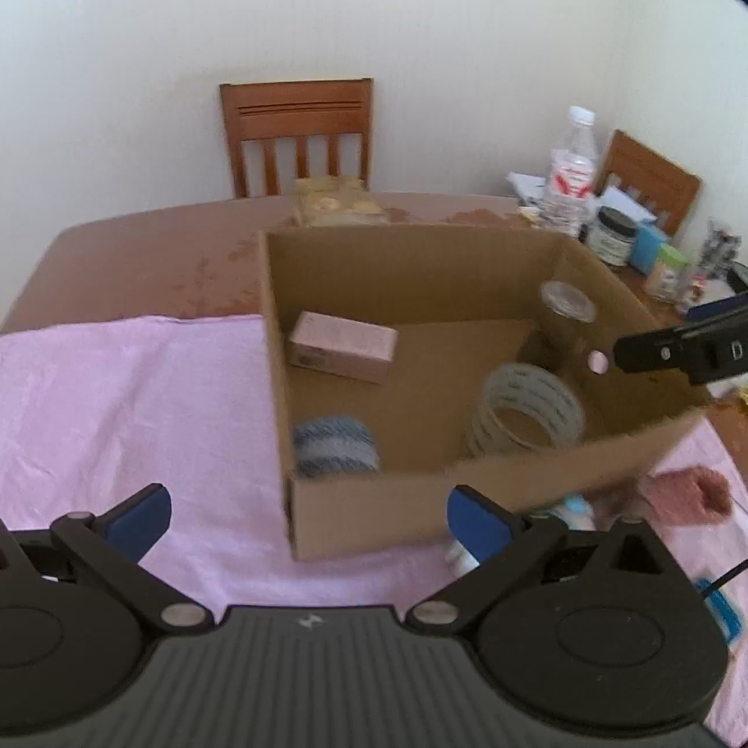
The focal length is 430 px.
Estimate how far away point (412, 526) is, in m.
0.208
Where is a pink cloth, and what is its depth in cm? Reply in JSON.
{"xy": [73, 416], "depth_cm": 30.8}
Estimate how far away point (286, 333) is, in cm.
37.3
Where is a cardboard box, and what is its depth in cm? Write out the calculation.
Location: (338, 346)
Opposite edges: (290, 336), (392, 357)
Apparent span = sqrt((392 - 290)^2 + (357 - 336)^2) = 104 px
Real span ≈ 8.1 cm
Distance = focal length * real span / apparent span = 430 * 8.1 / 104 = 33.5 cm
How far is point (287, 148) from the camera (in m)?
0.958
